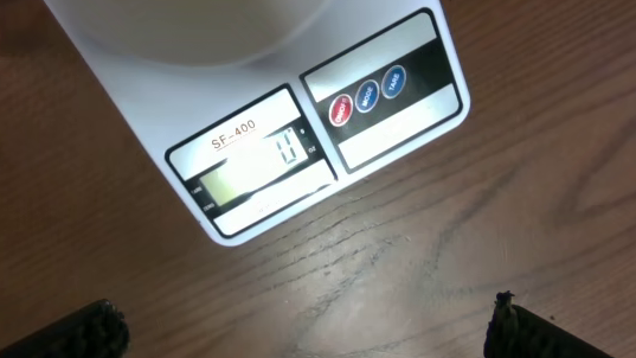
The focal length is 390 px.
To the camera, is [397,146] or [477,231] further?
[477,231]

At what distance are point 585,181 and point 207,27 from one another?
0.759 ft

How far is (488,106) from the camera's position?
21.6 centimetres

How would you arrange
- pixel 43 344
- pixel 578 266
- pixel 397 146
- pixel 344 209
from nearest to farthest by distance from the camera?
pixel 43 344 < pixel 397 146 < pixel 344 209 < pixel 578 266

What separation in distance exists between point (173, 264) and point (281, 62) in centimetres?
12.7

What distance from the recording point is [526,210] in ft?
0.77

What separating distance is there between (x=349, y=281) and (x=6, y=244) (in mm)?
191

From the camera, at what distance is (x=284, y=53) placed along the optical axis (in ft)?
0.57

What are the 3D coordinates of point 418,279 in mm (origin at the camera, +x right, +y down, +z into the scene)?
(62, 62, 238)

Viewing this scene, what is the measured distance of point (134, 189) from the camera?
0.661 ft

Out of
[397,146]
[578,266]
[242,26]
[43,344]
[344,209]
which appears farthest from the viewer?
[578,266]

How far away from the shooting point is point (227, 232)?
0.20 m

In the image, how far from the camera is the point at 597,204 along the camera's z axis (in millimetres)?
241

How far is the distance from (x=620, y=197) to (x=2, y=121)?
1.151 ft

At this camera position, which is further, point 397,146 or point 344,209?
point 344,209

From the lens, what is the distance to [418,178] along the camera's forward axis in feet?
0.73

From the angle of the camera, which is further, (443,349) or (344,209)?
(443,349)

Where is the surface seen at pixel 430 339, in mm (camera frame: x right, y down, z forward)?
(74, 105, 250)

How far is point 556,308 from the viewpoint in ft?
0.84

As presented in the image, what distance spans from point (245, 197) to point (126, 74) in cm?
7.7

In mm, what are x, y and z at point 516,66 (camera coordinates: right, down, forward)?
(108, -61, 213)

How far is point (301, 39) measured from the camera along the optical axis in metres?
0.17

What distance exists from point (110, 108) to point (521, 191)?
0.766 feet
